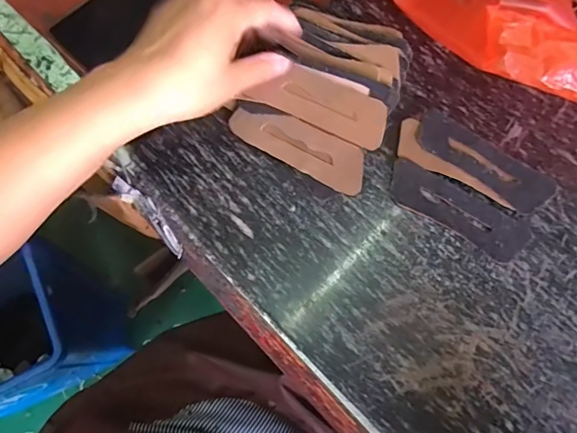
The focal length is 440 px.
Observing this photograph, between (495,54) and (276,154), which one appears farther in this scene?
(276,154)

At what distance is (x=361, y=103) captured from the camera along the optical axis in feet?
1.177

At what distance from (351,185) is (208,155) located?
125 millimetres

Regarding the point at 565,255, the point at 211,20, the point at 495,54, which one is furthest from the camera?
the point at 565,255

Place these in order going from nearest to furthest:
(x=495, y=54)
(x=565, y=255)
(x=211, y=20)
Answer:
(x=211, y=20) → (x=495, y=54) → (x=565, y=255)

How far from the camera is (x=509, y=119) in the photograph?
401mm

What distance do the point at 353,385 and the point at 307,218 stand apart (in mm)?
133

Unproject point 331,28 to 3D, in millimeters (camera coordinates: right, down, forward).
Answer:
(38, -166, 389)

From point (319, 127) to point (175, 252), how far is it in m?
0.168

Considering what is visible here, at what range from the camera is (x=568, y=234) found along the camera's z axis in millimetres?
369

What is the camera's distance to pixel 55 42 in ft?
1.392

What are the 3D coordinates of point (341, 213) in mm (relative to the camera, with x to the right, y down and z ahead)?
(44, -3, 366)

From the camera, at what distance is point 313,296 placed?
34.5 centimetres

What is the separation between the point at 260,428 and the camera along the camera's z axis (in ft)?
1.402

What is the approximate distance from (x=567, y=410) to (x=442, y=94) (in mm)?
276

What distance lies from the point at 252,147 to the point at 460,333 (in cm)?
22.6

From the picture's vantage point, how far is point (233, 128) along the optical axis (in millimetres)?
381

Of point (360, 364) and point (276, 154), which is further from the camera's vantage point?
point (276, 154)

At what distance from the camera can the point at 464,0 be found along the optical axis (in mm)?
399

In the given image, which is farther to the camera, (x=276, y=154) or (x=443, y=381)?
(x=276, y=154)

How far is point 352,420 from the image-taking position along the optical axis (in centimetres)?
33.8

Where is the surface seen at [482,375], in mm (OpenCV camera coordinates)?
(146, 119, 331)

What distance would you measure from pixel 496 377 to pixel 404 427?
0.081 metres
